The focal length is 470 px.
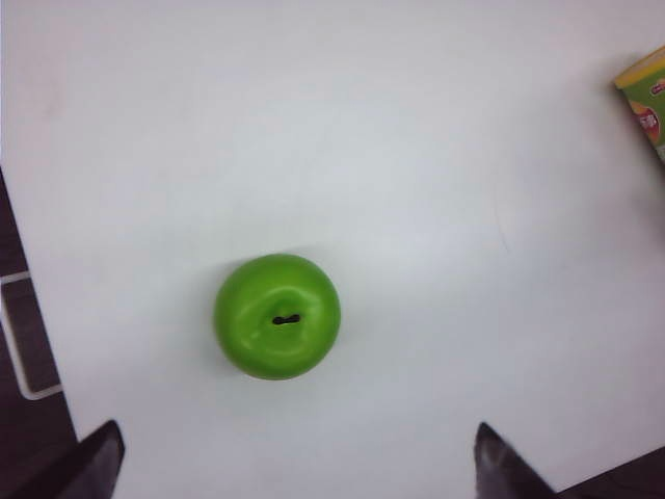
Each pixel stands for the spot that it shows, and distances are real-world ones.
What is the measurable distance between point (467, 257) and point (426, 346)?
7.7 centimetres

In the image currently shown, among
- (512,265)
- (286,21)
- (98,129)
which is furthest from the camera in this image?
(512,265)

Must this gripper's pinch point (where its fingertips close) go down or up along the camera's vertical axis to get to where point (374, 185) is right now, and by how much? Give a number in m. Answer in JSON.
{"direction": "up", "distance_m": 0.088}

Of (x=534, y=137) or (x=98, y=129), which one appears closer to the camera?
(x=98, y=129)

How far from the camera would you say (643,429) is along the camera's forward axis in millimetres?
402

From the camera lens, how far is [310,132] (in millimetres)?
351

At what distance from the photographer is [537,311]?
38.5 cm

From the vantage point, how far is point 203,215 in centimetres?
33.1

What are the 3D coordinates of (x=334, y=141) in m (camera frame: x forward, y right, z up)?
(0.354, -0.005, 0.082)

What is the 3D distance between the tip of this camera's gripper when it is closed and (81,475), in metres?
0.038

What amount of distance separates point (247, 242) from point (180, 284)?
54mm

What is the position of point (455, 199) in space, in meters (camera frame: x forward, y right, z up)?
(0.374, 0.091, 0.041)

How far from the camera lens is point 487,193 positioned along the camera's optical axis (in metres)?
0.380

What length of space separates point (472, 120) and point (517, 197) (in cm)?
7.3

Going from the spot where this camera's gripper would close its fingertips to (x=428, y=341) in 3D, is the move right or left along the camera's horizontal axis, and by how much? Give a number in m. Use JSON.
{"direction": "right", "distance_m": 0.076}

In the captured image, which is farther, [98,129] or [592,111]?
[592,111]

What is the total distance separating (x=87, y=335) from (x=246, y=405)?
11.5 cm

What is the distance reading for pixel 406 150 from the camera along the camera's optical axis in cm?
36.7

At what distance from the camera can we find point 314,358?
11.03 inches

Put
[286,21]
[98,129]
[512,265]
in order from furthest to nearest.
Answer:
[512,265]
[286,21]
[98,129]

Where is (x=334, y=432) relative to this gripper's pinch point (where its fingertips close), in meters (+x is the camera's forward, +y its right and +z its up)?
(0.249, 0.004, -0.095)

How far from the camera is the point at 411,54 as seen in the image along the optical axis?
0.371 meters

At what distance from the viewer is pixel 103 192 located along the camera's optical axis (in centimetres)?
31.7

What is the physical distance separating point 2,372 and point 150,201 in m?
0.582

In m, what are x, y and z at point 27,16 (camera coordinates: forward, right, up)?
(0.311, -0.208, 0.156)

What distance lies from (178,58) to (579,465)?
0.441 metres
